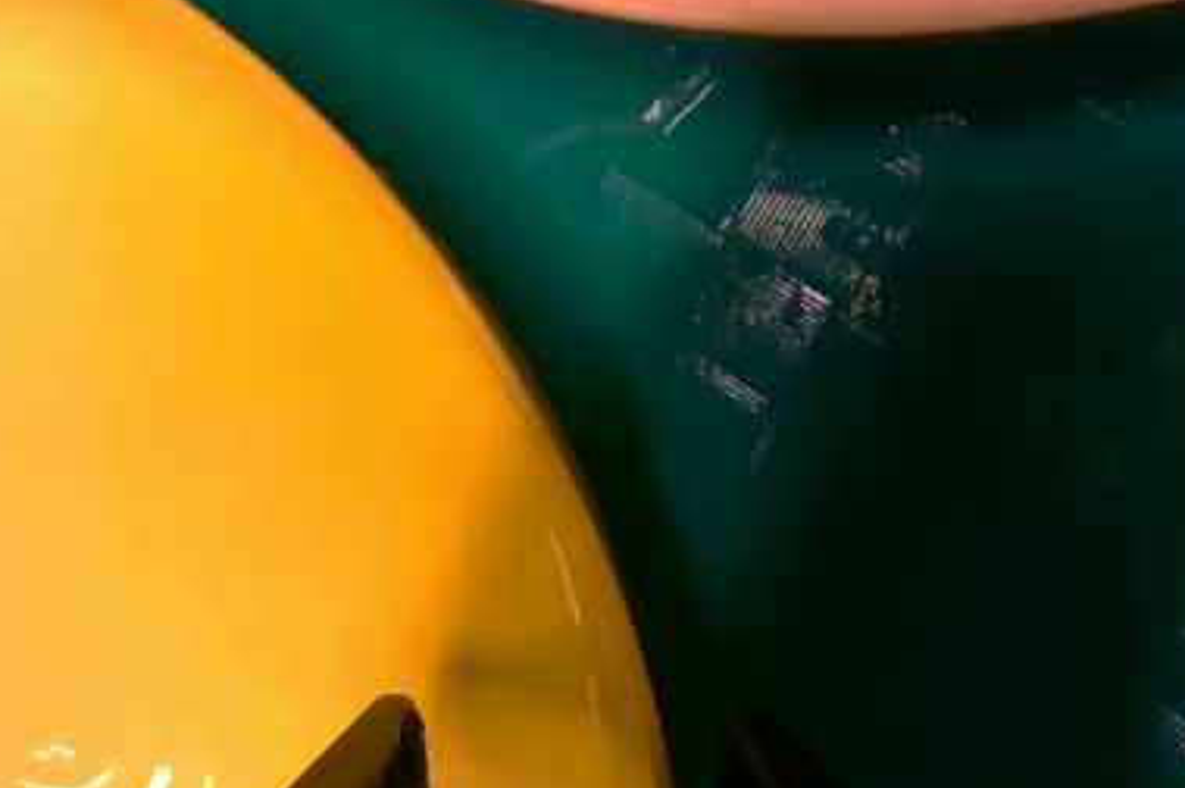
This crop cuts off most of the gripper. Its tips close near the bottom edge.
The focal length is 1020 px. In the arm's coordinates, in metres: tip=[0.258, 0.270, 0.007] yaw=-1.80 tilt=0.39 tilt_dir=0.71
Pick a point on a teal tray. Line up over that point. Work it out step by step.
Teal tray: pixel (1077, 451)
Going straight down, the gripper lands at: (596, 704)
Offset right in the image ≈ 0.043 m
Offset up in the image ≈ 0.030 m
Image right, in the arm's axes = (cos(yaw), sin(yaw)) = (cos(-1.80), sin(-1.80)) = (-0.227, -0.974)
Image up, in the arm's axes = (-sin(yaw), cos(yaw)) = (0.974, -0.227)
Move = offset right × image right + offset up × image up = 0.043 × (-0.227, -0.974) + 0.030 × (0.974, -0.227) = (0.019, -0.049) m
Goal = tip + move = (0.258, 0.270) + (0.019, -0.049) = (0.277, 0.221) m
Distance to move = √(0.019² + (-0.049)²) = 0.053 m
Already lined up (within 0.02 m)? 0.053 ≥ 0.02, so no
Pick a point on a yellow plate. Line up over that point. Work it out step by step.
Yellow plate: pixel (45, 389)
Going straight down, the gripper lands at: (596, 704)
Offset right in the image ≈ -0.073 m
Offset up in the image ≈ 0.027 m
Image right, in the arm's axes = (cos(yaw), sin(yaw)) = (cos(-1.80), sin(-1.80)) = (-0.227, -0.974)
Image up, in the arm's axes = (-sin(yaw), cos(yaw)) = (0.974, -0.227)
Move = offset right × image right + offset up × image up = -0.073 × (-0.227, -0.974) + 0.027 × (0.974, -0.227) = (0.043, 0.065) m
Goal = tip + move = (0.258, 0.270) + (0.043, 0.065) = (0.301, 0.335) m
Distance to move = √(0.043² + 0.065²) = 0.078 m
Already lined up (within 0.02 m)? 0.078 ≥ 0.02, so no
